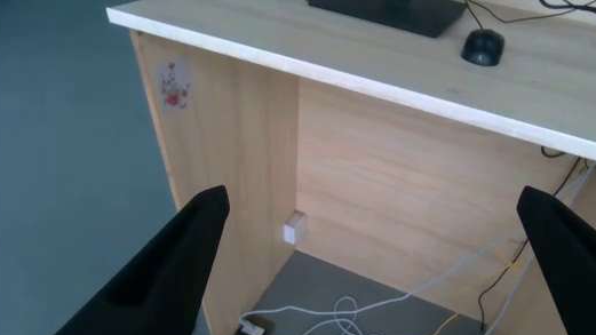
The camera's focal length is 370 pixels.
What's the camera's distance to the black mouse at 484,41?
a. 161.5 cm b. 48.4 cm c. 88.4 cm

b

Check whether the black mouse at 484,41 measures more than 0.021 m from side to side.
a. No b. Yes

b

